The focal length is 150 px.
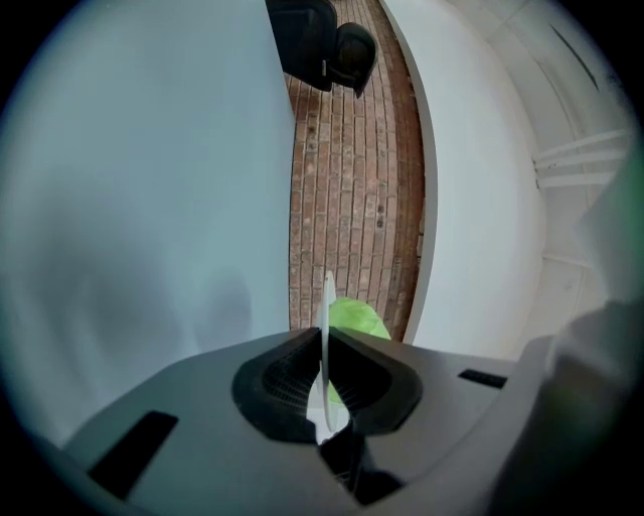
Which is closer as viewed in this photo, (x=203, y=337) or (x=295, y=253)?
(x=203, y=337)

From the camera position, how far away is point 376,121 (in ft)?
1.958

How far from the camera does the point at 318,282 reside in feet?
2.370

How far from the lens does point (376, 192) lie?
661 millimetres

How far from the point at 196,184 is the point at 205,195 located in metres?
0.021

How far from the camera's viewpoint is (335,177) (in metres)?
0.646

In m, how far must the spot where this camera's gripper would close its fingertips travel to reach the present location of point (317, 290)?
0.631

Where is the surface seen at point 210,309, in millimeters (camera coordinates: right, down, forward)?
(-163, 80, 187)

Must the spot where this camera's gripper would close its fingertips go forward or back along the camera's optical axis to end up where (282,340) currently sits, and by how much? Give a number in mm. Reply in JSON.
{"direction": "back", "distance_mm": 28}

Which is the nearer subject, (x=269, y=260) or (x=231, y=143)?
(x=231, y=143)

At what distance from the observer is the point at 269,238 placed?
1.446 feet

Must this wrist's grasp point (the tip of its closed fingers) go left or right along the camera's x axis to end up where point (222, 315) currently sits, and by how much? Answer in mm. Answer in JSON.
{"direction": "left", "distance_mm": 172}

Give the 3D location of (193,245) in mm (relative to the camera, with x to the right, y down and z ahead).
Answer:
(-159, -12, 155)

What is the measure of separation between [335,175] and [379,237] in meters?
0.354

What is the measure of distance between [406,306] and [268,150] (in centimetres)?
93.2

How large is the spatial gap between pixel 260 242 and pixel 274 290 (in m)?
0.203

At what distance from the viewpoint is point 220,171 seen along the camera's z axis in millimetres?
191

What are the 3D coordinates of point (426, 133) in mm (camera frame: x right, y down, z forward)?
(515, -602, 536)

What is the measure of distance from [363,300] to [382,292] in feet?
0.355

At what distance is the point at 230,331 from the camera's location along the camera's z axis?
0.237 m

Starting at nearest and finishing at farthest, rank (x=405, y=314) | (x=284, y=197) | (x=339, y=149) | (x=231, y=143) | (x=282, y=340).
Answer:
1. (x=282, y=340)
2. (x=231, y=143)
3. (x=284, y=197)
4. (x=339, y=149)
5. (x=405, y=314)

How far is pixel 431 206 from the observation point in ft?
1.919

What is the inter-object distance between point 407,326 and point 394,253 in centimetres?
41.4

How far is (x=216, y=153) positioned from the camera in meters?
0.171

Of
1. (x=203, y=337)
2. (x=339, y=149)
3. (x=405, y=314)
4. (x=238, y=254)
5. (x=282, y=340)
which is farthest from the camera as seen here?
(x=405, y=314)

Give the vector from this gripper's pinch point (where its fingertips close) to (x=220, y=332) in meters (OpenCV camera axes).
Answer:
(-0.173, 0.072, 0.096)

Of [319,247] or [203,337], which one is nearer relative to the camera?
[203,337]
